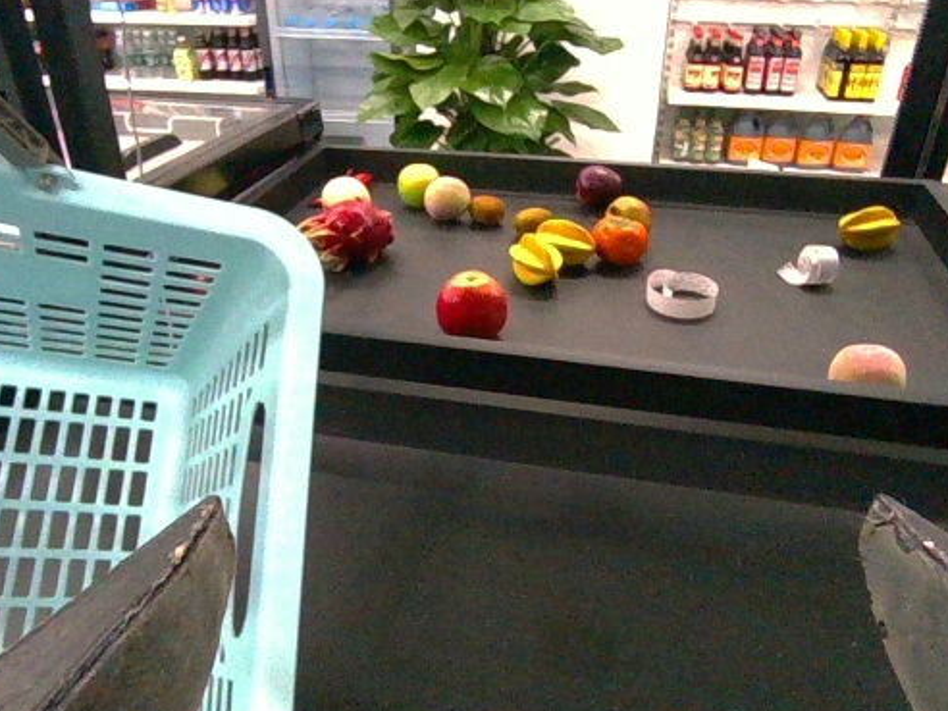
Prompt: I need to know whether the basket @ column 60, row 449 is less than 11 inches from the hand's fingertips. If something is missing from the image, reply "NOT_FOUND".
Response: no

